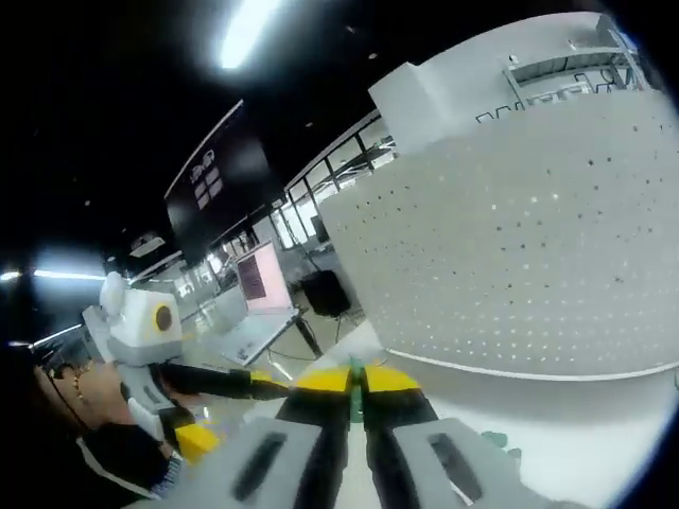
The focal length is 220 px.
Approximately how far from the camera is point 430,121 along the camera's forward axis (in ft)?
6.94

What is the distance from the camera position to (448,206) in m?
0.25

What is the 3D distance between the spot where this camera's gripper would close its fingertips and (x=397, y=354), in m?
0.40

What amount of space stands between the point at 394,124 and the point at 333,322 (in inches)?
103.50

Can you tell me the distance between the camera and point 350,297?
2.69 m

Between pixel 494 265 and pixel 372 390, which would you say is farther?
pixel 494 265

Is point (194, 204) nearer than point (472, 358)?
No

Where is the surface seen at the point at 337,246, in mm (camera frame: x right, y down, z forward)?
(-31, -28, 452)

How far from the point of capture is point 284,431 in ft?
0.16

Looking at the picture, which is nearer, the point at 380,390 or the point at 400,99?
the point at 380,390

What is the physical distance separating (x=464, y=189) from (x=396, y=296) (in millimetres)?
229

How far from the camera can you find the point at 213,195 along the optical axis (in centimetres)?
59.0

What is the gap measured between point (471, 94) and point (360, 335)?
2716mm

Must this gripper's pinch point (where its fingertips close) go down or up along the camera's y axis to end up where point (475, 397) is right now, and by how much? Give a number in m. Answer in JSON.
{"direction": "down", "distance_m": 0.168}

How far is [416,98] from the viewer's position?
2060 millimetres

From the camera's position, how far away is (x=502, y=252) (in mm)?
223

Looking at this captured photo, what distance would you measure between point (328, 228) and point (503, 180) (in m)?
0.34

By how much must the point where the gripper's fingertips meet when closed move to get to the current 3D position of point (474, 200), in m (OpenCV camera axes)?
(0.126, -0.123, 0.094)

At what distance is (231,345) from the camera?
25.54 inches

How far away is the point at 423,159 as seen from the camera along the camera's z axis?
24.2 centimetres

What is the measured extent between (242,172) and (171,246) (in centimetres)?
610.8

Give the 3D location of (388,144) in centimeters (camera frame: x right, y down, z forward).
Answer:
(60.2, -197.9, 344.7)

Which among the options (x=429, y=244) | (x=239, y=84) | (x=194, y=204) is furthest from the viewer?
(x=239, y=84)

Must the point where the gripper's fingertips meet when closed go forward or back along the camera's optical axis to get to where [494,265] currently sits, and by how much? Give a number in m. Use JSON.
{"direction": "forward", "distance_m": 0.109}

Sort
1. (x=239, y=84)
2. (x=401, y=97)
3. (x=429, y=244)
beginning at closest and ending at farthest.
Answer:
(x=429, y=244) → (x=239, y=84) → (x=401, y=97)

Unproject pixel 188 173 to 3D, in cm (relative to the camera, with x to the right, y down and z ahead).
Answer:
(-59.3, -31.4, 60.1)

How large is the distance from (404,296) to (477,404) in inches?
9.09
